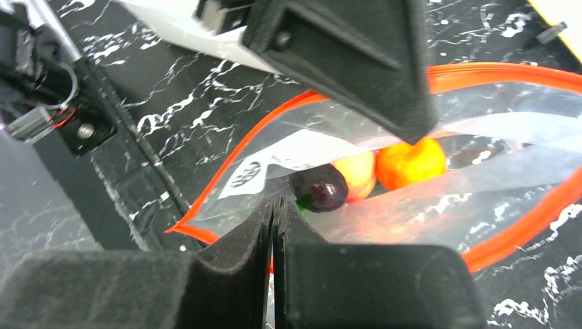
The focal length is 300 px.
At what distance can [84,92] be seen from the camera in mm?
419

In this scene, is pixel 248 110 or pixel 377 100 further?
pixel 248 110

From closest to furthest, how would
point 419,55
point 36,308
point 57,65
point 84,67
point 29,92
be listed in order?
point 36,308 → point 419,55 → point 29,92 → point 57,65 → point 84,67

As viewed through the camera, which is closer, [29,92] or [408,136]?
[408,136]

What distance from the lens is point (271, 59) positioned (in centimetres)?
11.6

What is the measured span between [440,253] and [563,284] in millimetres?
499

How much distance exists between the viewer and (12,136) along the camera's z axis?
1.356 feet

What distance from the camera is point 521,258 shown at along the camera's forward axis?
1.257 ft

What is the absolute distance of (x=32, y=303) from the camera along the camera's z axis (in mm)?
30

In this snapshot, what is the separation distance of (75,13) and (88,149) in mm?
208

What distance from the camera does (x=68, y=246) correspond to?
0.399m

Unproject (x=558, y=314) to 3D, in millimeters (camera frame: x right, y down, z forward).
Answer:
(339, 187, 375)

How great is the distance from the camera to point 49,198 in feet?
1.334

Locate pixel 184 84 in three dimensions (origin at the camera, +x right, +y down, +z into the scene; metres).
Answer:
(-0.150, -0.117, 0.419)

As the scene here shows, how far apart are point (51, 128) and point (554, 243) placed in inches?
27.56

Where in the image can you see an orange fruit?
(410,162)

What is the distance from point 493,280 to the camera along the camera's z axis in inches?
15.00

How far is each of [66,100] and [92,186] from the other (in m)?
0.122

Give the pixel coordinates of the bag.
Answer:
(384,219)
